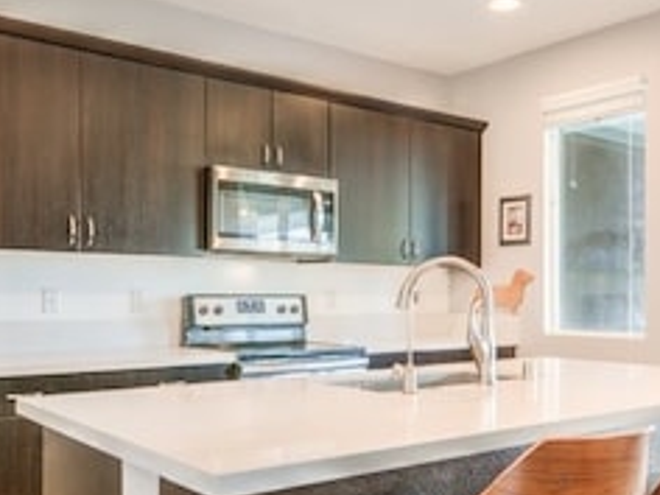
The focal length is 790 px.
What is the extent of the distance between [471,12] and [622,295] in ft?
5.90

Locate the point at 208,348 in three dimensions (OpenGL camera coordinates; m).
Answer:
(-0.62, -0.54, -4.17)

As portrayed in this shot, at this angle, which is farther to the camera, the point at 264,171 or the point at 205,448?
the point at 264,171

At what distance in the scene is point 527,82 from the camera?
501cm

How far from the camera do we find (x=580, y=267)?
476 centimetres

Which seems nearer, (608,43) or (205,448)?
(205,448)

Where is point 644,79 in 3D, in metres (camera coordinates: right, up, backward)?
(1.72, 0.90, -4.25)

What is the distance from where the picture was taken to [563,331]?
478 cm

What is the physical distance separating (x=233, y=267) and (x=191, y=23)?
133 cm

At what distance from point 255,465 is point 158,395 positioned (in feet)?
3.02

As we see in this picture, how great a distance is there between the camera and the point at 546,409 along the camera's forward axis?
1.76 meters

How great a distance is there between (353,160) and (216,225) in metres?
1.03

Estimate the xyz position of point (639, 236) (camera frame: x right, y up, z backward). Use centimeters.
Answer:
(175, 5, -435)

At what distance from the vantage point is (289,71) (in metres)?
4.83

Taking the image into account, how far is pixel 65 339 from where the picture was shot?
12.7 ft

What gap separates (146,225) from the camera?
382cm

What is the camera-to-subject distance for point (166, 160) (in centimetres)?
390

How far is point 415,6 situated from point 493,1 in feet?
1.36

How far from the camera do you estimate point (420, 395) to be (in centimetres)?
205

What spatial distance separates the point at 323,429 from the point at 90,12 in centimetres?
318
